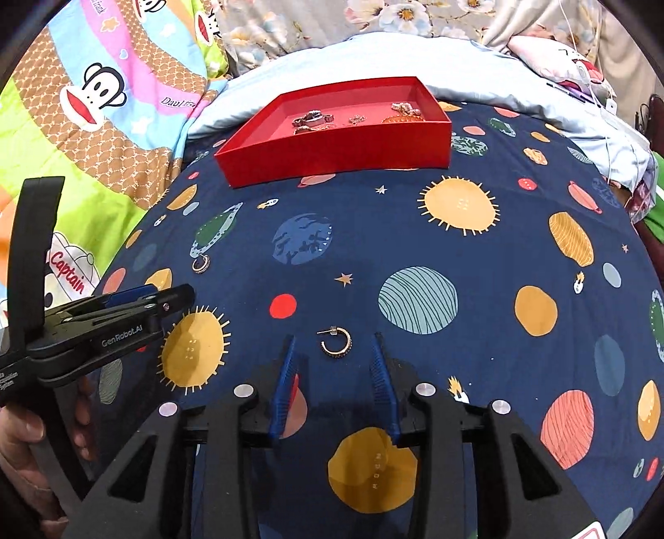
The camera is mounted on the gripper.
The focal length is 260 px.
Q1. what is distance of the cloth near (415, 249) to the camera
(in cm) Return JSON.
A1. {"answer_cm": 17.1}

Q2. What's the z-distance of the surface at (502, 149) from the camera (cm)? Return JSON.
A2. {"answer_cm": 22.5}

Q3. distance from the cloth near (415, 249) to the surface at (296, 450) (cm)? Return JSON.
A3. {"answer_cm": 14.7}

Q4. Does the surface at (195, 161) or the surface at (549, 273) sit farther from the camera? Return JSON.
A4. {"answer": "surface at (195, 161)"}

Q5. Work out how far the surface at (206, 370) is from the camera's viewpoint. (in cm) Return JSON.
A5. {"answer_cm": 15.0}

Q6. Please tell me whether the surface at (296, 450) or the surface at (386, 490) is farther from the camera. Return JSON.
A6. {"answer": "surface at (296, 450)"}

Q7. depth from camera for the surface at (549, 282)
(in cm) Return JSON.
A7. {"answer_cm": 13.1}

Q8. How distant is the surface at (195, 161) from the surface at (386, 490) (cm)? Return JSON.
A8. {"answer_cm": 52.2}

